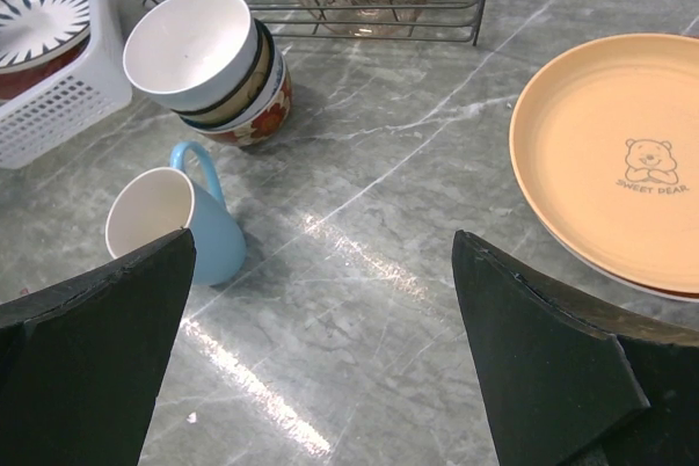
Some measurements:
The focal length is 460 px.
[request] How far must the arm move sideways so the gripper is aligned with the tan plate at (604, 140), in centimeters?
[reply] 20.6 to the right
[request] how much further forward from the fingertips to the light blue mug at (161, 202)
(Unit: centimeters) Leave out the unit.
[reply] 15.5
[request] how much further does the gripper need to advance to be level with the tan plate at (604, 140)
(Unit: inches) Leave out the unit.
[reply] 6.5
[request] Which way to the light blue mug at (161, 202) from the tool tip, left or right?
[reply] left
